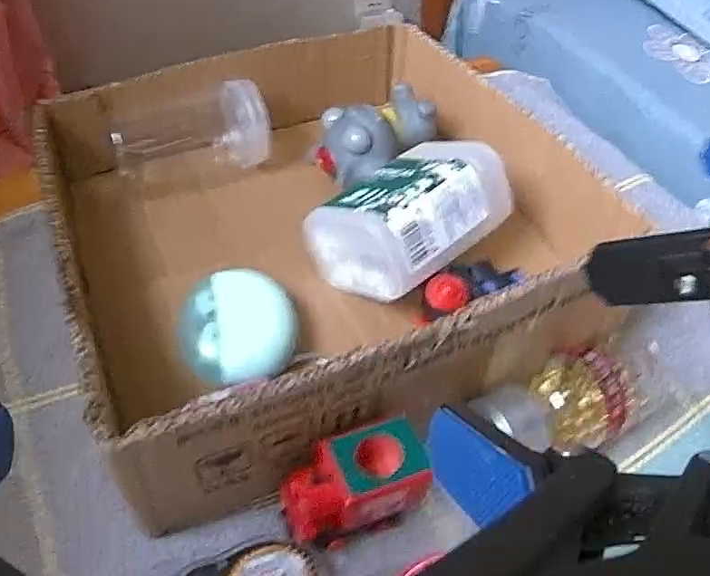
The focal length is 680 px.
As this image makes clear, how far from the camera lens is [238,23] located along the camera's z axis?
1.08 m

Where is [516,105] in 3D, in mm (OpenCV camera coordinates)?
(89, -96, 348)

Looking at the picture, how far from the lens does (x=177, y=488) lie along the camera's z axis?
22.4 centimetres

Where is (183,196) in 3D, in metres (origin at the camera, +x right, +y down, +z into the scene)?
(-0.098, -0.052, 0.377)

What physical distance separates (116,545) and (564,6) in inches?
36.44

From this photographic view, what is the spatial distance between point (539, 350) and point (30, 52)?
0.74 m

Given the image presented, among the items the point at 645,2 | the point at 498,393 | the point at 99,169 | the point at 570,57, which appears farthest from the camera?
the point at 645,2

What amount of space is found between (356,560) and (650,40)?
866 mm

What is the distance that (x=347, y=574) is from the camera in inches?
9.67

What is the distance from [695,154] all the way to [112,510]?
70.0cm

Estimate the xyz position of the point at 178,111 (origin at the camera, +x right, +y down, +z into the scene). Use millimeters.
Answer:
(-102, -103, 376)

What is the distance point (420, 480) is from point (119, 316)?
0.16m

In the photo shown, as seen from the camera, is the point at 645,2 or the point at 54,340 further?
the point at 645,2

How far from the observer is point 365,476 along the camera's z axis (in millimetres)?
227

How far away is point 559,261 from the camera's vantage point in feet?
1.15

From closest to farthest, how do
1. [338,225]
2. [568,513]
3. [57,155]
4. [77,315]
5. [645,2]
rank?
[568,513]
[77,315]
[338,225]
[57,155]
[645,2]

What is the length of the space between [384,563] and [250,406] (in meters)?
0.09

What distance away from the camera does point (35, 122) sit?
326 millimetres

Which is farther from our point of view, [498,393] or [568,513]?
[498,393]

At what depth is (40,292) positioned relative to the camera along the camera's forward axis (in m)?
0.33

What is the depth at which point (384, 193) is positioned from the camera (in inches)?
11.72

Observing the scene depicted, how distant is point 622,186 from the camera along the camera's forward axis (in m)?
0.43

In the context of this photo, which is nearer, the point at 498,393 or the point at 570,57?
the point at 498,393
